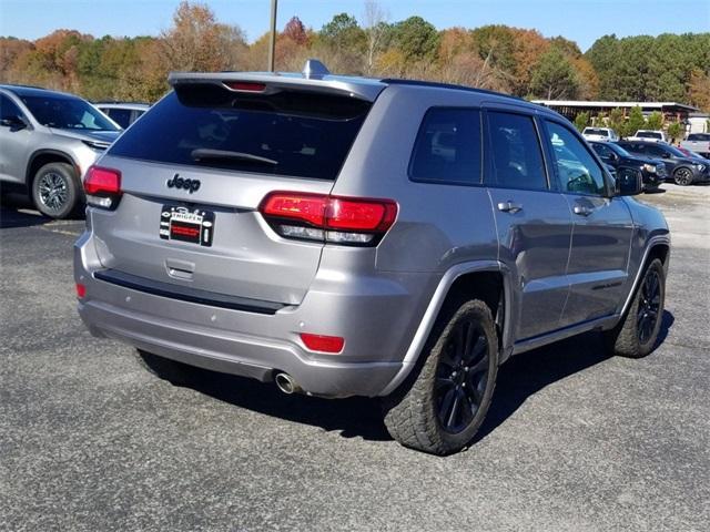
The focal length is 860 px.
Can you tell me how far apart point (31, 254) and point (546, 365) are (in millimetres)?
5561

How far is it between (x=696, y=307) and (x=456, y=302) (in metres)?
5.58

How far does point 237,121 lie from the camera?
13.1 ft

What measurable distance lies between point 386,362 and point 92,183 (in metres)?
1.71

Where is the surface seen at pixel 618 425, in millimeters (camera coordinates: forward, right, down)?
(4879, 1499, 906)

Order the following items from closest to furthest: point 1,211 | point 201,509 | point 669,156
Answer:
point 201,509 < point 1,211 < point 669,156

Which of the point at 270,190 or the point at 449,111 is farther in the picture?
the point at 449,111

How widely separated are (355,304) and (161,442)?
128 cm

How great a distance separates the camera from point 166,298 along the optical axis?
3824mm

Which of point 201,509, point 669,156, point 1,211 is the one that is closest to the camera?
point 201,509

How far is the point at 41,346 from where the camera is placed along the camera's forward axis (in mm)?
5578

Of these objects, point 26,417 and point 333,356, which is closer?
point 333,356

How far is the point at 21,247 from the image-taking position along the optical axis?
928 cm

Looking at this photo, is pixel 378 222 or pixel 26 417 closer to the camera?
pixel 378 222

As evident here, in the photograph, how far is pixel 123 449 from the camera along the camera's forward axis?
3.97 m

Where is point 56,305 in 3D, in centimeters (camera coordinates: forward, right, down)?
(672, -234, 31)

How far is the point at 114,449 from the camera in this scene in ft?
13.0

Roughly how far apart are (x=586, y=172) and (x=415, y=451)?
7.98 feet

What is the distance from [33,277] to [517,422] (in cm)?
492

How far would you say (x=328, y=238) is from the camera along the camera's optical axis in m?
3.53

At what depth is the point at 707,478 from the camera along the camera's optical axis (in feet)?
13.8

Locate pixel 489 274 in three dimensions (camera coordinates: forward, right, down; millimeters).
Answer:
(4355, 685, 42)

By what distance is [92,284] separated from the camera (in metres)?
4.14
